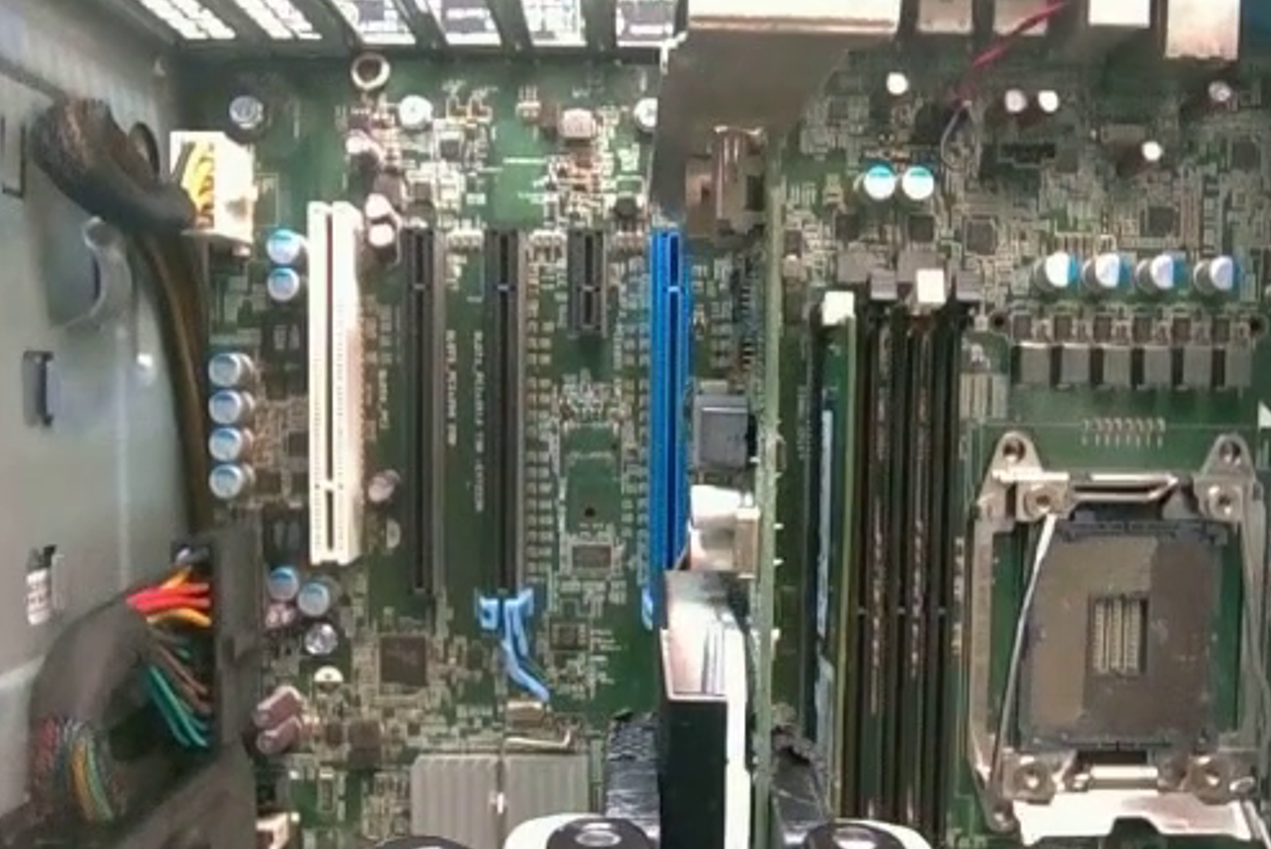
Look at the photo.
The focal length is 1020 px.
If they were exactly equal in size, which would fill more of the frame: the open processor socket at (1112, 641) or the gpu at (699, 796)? the gpu
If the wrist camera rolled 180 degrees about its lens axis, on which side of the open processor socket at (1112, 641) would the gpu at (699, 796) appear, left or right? right
